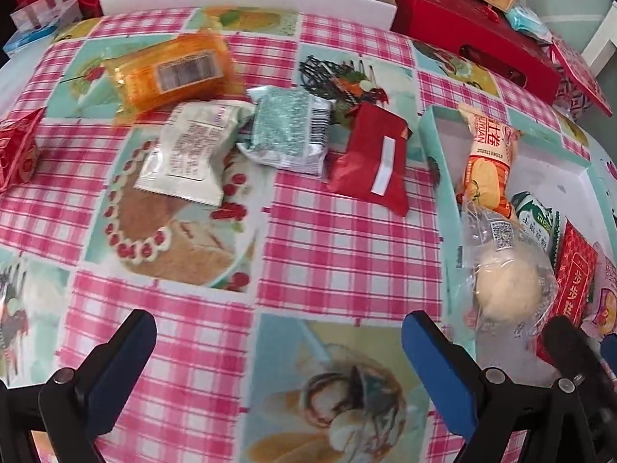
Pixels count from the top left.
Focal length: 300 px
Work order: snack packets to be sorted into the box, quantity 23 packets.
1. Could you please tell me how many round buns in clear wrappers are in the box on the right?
Just one
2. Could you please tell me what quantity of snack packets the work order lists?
The work order lists 23 packets.
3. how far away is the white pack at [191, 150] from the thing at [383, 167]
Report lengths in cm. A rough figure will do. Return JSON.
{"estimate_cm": 13}
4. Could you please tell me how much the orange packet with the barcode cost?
I'm afraid the photo can't tell me what the orange packet cost.
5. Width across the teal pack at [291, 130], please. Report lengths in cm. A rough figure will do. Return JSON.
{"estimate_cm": 5}
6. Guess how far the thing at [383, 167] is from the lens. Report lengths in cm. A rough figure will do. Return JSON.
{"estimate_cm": 18}
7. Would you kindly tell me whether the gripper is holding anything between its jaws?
No, it isn't
